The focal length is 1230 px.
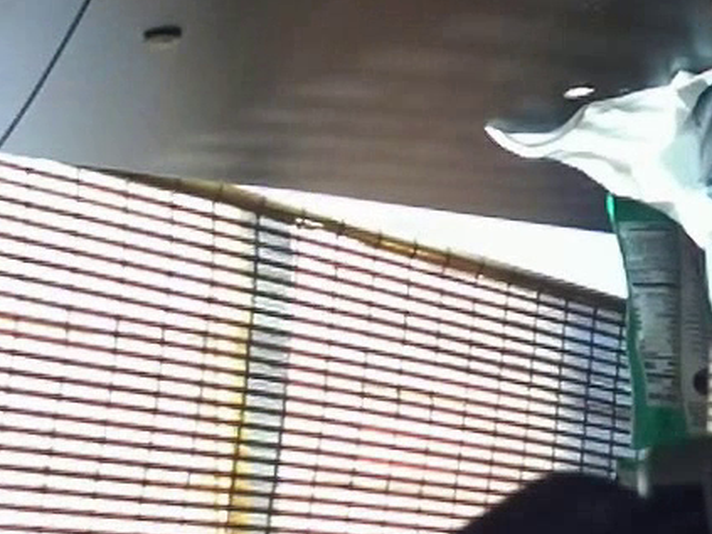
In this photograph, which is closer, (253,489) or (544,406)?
(253,489)

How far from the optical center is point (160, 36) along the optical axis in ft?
1.820

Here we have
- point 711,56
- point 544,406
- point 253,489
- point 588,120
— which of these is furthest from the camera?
point 544,406

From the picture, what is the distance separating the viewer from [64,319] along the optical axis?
141.3cm

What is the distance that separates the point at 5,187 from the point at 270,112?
0.830 meters

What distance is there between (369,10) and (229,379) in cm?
97.2

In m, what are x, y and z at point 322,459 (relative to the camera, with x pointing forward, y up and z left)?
(1.467, -0.224, 0.036)

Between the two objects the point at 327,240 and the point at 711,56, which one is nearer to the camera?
the point at 711,56

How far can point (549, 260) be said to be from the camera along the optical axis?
5.279ft

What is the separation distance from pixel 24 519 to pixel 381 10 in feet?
3.137

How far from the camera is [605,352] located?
1640 millimetres

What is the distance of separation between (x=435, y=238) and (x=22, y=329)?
50.2cm

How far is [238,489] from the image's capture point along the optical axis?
4.667ft

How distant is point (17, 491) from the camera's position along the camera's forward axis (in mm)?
1344

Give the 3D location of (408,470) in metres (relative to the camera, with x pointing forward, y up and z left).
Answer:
(1.501, -0.246, -0.065)

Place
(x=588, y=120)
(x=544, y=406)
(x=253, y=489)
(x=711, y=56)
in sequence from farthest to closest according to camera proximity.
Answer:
(x=544, y=406)
(x=253, y=489)
(x=588, y=120)
(x=711, y=56)

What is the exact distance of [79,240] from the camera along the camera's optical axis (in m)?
1.441

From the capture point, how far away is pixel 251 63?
58.8 cm

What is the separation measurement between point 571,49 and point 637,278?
0.836ft

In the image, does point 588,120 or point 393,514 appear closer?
point 588,120

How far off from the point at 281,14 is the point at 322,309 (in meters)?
0.997

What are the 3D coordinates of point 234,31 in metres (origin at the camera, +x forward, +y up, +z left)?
(0.550, 0.102, 0.050)

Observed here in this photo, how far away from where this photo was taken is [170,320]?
1.452 metres
